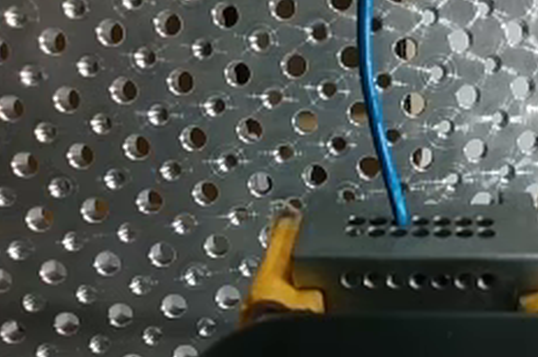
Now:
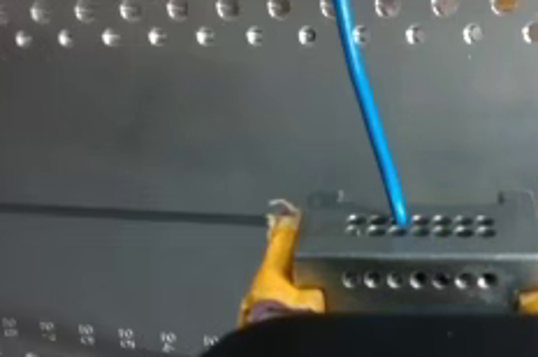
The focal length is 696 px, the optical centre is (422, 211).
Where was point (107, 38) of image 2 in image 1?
out of view
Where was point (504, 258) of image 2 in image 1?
moved
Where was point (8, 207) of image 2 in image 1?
out of view
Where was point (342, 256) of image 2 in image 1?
moved
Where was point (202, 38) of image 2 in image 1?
out of view
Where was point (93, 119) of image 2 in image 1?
out of view
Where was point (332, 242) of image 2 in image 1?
moved
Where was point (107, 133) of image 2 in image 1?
out of view
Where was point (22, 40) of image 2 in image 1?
out of view
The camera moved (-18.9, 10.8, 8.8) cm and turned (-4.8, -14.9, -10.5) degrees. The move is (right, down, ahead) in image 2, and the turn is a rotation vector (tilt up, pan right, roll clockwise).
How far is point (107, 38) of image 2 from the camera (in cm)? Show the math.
Same point in image 1: out of view, so can't triangulate
Estimated depth ≈ 29.3 cm
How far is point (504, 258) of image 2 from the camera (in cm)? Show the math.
Same point in image 1: it moved, so can't triangulate
Estimated depth ≈ 11.8 cm
